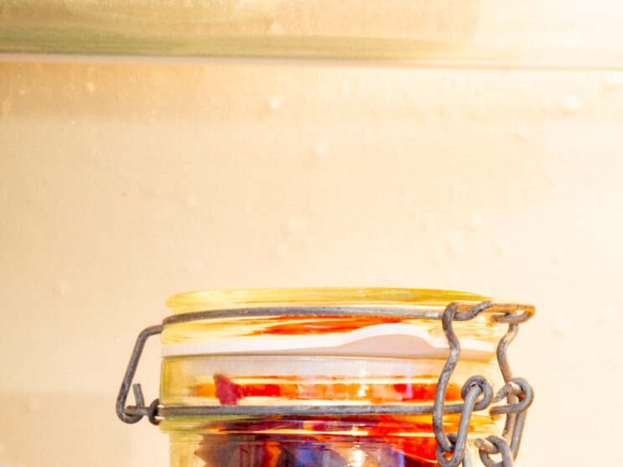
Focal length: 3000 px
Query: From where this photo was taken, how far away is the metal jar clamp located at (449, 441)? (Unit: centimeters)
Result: I'd say 75.4 cm.
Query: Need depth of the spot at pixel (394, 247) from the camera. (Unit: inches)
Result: Close to 37.3 in.
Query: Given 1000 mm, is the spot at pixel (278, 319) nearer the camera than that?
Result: yep
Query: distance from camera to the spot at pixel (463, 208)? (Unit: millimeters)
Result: Close to 945 mm.
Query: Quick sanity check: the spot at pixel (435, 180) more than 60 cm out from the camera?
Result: yep
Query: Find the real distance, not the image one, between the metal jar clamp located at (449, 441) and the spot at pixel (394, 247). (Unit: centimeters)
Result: Roughly 20.9 cm.
